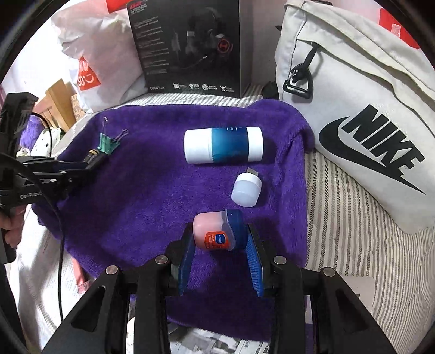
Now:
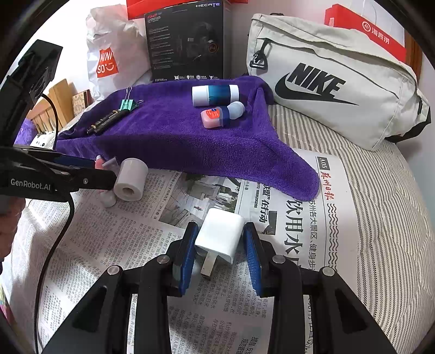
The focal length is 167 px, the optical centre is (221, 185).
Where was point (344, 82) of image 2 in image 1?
[423, 159]
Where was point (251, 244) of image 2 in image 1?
on the gripper
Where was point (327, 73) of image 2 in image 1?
[405, 137]
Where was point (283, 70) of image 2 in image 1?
[339, 110]
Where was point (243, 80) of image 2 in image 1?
[271, 109]
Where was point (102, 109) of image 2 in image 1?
[79, 147]
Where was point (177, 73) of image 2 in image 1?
[176, 81]
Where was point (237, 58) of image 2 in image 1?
[260, 58]
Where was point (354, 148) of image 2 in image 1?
[397, 238]
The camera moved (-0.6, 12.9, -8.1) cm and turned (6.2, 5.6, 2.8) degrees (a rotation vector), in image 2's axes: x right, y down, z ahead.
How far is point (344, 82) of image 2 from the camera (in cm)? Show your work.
Same point in image 1: (423, 159)
Lens distortion: too large to triangulate
Depth ≈ 16.4 cm
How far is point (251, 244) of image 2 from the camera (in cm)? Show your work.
Same point in image 1: it moves with the camera, so can't triangulate
Depth ≈ 9.0 cm
